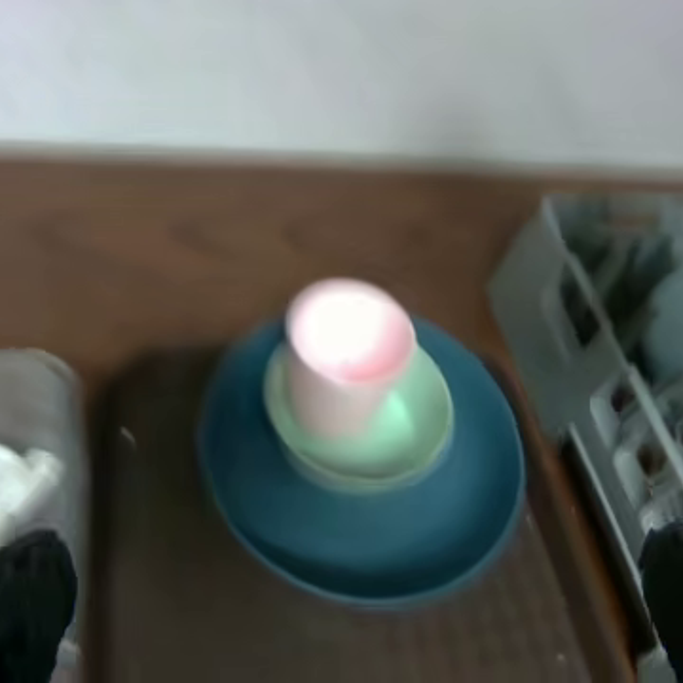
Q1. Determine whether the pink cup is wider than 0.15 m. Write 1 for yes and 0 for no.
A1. 0

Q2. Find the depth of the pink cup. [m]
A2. 0.382 m.

